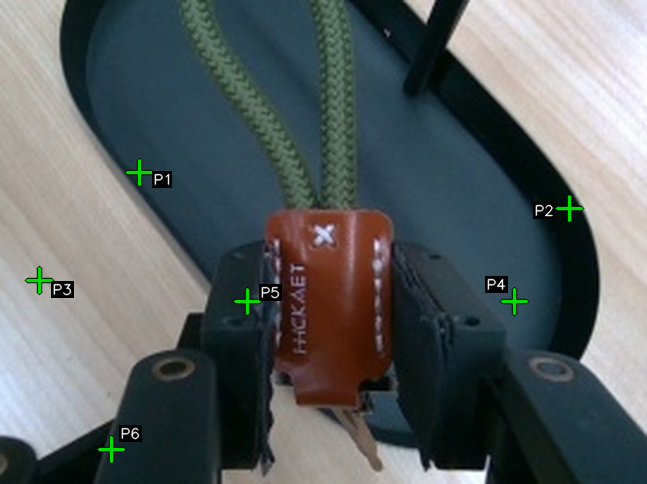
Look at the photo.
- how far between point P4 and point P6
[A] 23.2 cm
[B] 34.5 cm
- [A] 23.2 cm
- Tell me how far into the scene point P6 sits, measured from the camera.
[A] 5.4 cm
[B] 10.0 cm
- [A] 5.4 cm
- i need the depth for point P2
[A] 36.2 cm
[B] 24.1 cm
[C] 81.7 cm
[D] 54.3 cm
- [B] 24.1 cm
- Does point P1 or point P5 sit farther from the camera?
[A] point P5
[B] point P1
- [B] point P1
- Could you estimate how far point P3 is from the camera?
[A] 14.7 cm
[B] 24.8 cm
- [B] 24.8 cm
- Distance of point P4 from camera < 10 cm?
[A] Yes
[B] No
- [B] No
